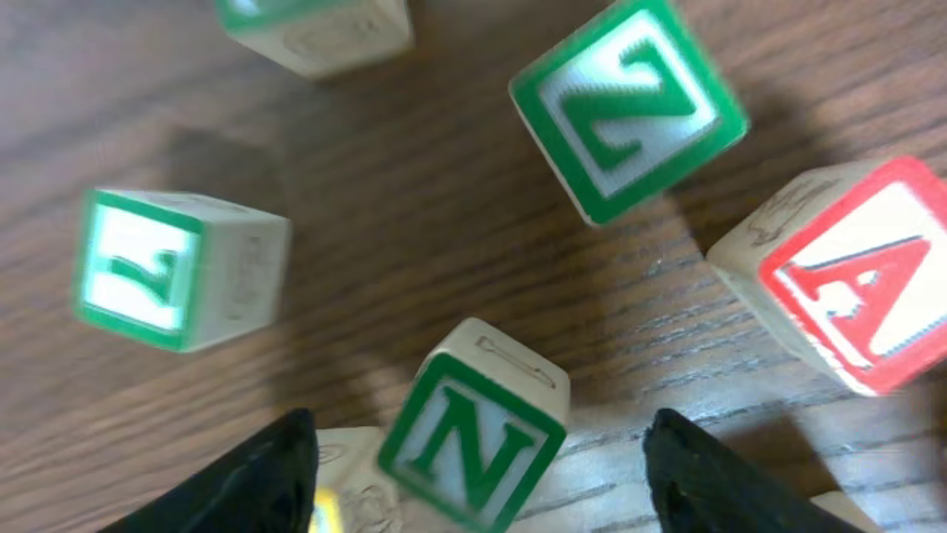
need to line the fingers up with the red-faced cube, which way, left or right?
Right
How far away from the viewer does the red-faced cube sit?
Roughly 7.7 cm
